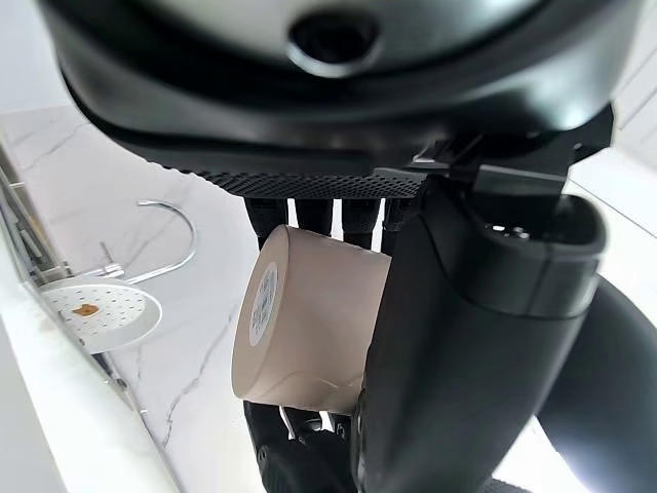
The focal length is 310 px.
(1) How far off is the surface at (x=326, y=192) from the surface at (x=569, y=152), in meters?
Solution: It comes to 0.065 meters.
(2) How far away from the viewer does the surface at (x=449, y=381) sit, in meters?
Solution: Estimated at 0.065 meters.
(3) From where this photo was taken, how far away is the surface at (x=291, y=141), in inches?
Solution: It's roughly 2.3 inches from the lens.
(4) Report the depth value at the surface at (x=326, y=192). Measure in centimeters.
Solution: 10.2 centimeters from the camera.
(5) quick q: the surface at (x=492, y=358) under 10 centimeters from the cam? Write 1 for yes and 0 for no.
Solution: 1
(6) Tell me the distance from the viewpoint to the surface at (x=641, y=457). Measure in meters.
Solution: Close to 0.065 meters.
